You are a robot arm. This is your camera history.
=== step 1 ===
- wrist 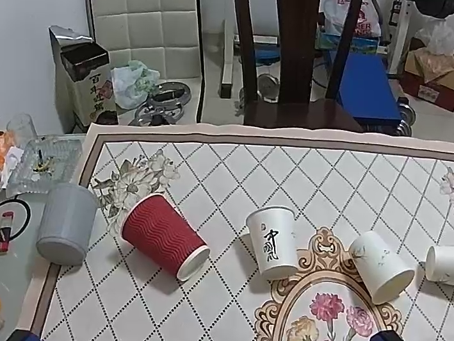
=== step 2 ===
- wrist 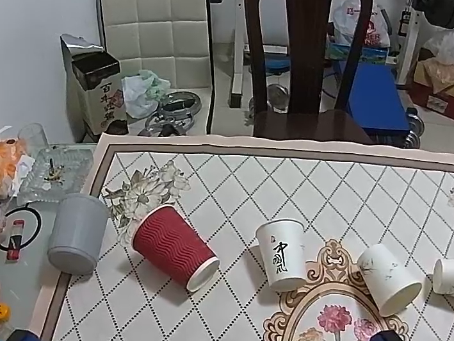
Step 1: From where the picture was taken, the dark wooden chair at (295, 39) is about 1179 mm away.
